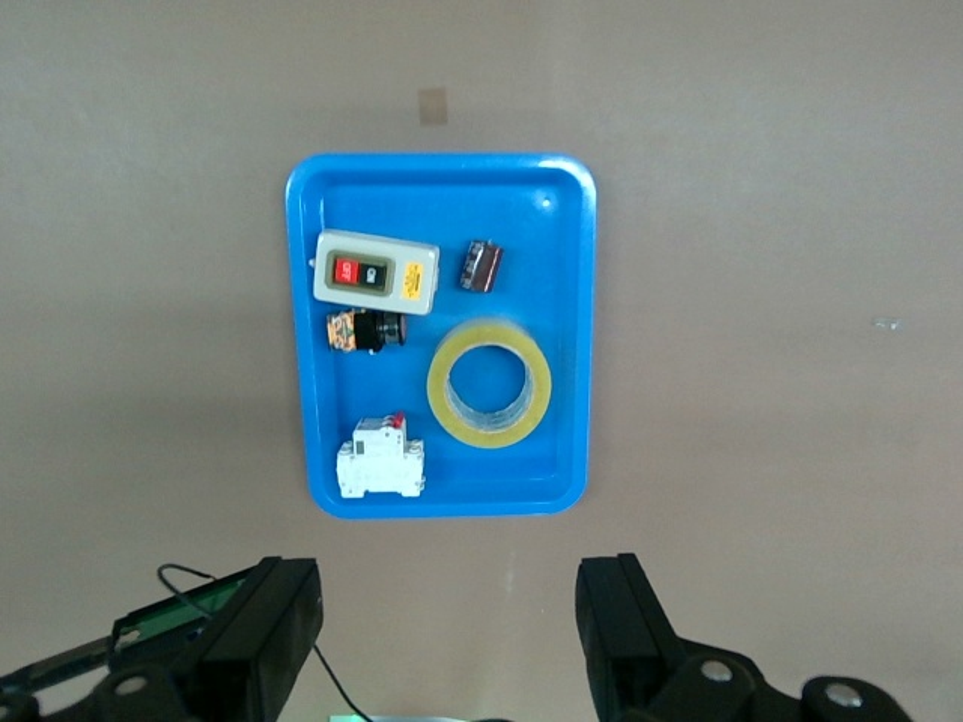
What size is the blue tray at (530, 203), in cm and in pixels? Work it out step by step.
Physical size ≈ 33.0 cm
Edges: (440, 155), (444, 516)
Size in pixels = √((444 - 440)² + (516 - 155)²) = 361 px
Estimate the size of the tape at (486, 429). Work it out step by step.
Physical size ≈ 11.6 cm
Edges: (489, 319), (489, 447)
Size in pixels = 447 - 319 = 128 px
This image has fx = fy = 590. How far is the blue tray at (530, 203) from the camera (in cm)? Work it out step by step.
Distance from the camera = focal length × physical size / size in pixels = 590 × 33.0 / 361 = 53.9 cm
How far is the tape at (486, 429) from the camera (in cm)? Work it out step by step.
Distance from the camera = focal length × physical size / size in pixels = 590 × 11.6 / 128 = 53.5 cm
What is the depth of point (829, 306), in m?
0.56
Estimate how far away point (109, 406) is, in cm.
55.0
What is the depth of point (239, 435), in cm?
56.3
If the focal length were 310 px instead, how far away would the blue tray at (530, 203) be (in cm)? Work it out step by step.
Distance from the camera = focal length × physical size / size in pixels = 310 × 33.0 / 361 = 28.3 cm
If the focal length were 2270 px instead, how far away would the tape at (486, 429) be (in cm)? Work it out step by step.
Distance from the camera = focal length × physical size / size in pixels = 2270 × 11.6 / 128 = 205.7 cm
